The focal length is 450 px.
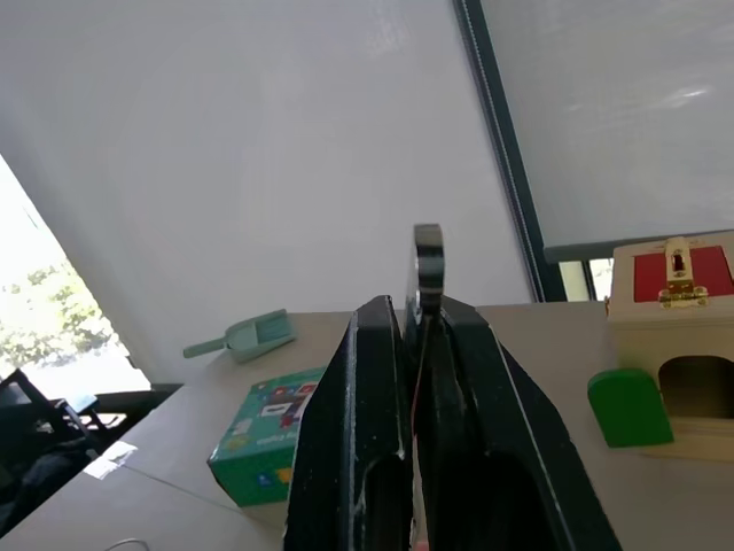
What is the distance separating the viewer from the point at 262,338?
0.781 metres

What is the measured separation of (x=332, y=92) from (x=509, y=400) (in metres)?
0.820

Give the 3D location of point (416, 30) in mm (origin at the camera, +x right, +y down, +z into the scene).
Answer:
(87, -391, 712)

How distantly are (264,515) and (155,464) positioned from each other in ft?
0.783

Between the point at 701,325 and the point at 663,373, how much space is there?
55mm

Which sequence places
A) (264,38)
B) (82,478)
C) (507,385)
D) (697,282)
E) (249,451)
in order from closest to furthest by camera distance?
(507,385)
(697,282)
(249,451)
(82,478)
(264,38)

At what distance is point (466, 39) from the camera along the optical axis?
0.693 metres

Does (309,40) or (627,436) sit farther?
(309,40)

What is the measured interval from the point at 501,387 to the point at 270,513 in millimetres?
446

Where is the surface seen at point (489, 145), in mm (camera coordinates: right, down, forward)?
(210, -217, 745)

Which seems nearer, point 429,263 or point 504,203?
point 429,263

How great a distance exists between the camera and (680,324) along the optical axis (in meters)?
0.297

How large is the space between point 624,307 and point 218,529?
0.423m

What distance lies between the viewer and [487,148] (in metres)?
0.747

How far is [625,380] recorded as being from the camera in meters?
0.315

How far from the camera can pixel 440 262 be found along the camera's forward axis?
0.229ft

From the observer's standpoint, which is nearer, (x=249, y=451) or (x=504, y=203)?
(x=249, y=451)

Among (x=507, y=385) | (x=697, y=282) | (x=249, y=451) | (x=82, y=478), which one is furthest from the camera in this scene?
(x=82, y=478)

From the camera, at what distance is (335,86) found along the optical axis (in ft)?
2.615

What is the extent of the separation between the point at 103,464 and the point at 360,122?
26.85 inches

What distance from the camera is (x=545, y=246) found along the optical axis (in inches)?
30.06

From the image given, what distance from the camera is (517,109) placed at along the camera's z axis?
70.3 centimetres

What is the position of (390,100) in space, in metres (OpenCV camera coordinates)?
(0.049, -0.302, 0.773)
